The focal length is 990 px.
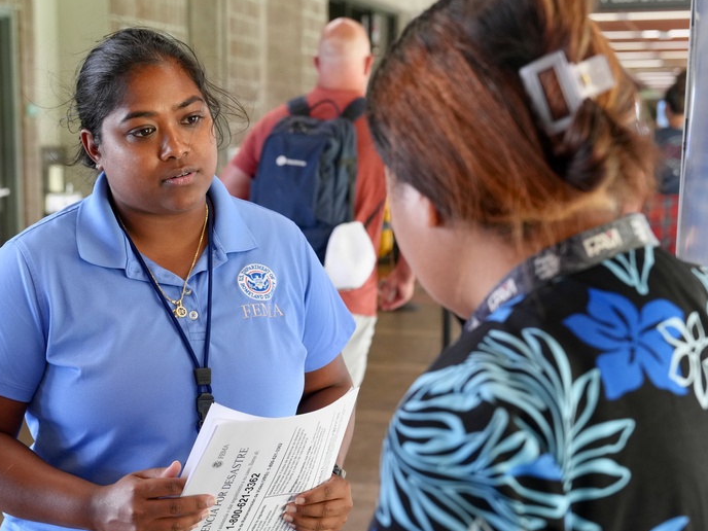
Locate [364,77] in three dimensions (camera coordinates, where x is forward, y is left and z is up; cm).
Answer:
(400, -4, 75)

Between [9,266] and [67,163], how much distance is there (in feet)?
1.64

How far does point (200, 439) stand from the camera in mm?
1355

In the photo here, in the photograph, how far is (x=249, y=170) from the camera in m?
3.80

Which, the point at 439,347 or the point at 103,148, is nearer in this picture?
the point at 103,148

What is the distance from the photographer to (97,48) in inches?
68.7

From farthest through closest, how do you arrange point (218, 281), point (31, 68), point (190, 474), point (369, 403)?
point (31, 68), point (369, 403), point (218, 281), point (190, 474)

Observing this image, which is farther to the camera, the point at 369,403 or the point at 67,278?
the point at 369,403

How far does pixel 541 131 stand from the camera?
88 centimetres

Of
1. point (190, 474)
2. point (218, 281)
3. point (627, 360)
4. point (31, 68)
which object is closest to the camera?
point (627, 360)

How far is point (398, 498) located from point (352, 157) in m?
2.95

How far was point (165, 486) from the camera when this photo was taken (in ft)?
4.58

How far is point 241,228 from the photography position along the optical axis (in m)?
1.75

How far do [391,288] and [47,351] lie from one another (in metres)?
2.59

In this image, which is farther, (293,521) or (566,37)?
(293,521)

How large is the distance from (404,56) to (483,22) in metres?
0.08

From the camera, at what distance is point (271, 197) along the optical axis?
3664mm

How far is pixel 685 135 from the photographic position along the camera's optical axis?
8.56 ft

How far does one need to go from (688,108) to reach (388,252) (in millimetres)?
2017

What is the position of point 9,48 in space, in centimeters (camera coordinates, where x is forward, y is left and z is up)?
(694, 242, 152)

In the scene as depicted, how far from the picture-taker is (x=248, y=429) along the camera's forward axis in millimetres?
1372

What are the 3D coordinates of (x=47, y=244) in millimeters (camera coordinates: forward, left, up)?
(1569, 486, 33)

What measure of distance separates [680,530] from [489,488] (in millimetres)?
195
